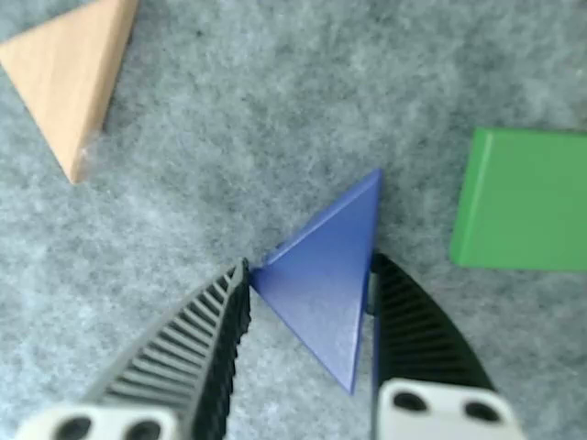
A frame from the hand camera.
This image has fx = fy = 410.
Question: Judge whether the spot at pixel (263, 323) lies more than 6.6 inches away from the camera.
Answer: nope

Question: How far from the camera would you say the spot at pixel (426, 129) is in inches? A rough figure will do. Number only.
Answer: 4

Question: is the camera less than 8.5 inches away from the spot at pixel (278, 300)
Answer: yep

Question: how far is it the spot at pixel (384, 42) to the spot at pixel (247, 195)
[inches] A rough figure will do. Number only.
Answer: 2

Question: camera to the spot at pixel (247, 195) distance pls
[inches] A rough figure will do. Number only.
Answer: 5

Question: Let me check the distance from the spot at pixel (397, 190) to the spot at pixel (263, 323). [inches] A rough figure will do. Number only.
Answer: 2

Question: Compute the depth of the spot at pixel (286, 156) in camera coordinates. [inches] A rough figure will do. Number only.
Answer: 4

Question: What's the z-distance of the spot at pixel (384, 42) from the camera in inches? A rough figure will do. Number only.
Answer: 4

